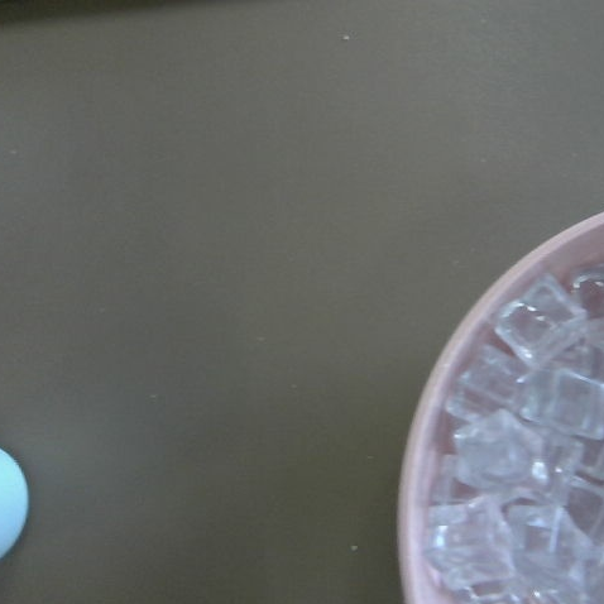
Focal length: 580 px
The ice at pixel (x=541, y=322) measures 3 cm across.
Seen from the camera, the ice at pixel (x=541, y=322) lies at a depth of 20 cm.
